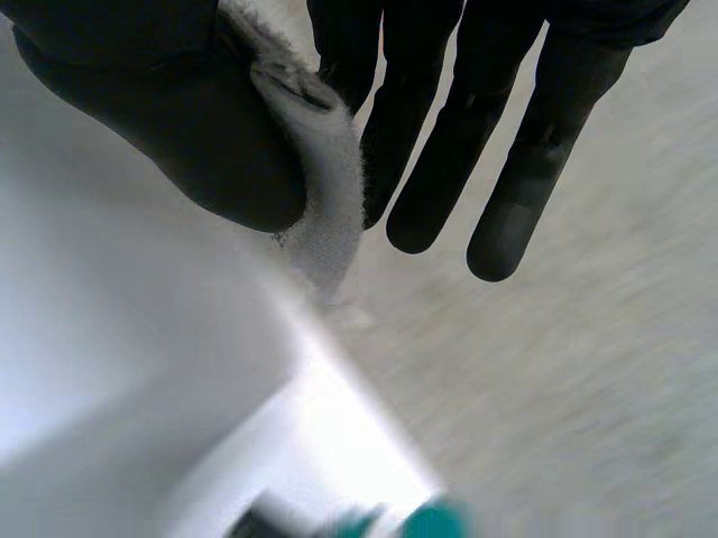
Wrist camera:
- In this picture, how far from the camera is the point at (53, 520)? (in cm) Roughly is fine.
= 26
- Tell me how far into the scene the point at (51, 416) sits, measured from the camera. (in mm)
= 292
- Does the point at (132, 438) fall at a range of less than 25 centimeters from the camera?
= No.
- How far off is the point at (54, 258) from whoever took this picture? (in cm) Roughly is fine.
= 38
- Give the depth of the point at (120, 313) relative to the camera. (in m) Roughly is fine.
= 0.41
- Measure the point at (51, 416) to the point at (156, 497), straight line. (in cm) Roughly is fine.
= 9
